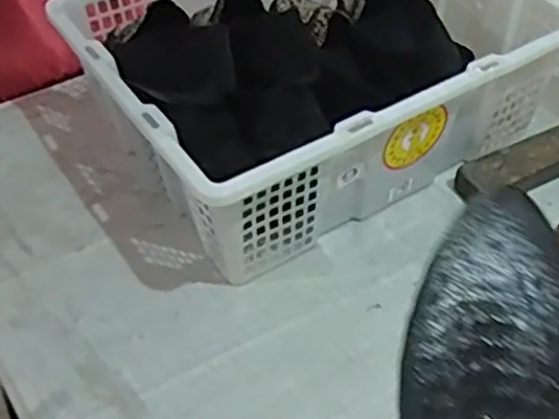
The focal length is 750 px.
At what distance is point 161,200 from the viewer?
83.4 cm

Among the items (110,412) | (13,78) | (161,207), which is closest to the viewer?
(110,412)

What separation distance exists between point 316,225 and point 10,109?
1.399 ft

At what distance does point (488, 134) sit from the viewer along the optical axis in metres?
0.848

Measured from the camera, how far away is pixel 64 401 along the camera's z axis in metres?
0.657

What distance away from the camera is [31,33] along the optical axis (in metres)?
0.984

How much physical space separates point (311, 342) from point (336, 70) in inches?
12.41

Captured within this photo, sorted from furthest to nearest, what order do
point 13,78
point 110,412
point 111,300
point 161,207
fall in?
point 13,78
point 161,207
point 111,300
point 110,412

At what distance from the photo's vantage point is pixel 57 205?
83.0cm

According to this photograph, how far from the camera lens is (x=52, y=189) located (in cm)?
84.7

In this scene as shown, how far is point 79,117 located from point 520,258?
29.72 inches

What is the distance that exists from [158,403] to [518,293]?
0.460 metres

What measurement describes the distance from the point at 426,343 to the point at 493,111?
60.7 centimetres

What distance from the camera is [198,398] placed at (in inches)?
26.14

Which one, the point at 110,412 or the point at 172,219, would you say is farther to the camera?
the point at 172,219

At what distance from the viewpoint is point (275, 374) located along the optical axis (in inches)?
26.98

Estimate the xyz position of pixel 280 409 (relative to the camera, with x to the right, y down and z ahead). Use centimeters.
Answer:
(0.2, 17.4, 65.8)

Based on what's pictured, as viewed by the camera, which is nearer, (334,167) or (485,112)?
(334,167)

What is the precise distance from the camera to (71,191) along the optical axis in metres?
0.844

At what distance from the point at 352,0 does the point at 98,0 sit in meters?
0.286

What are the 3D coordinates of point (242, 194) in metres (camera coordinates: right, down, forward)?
(-0.029, -0.012, 0.637)

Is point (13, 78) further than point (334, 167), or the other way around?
point (13, 78)

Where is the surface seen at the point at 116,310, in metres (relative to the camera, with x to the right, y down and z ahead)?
(-0.151, 0.096, 0.733)
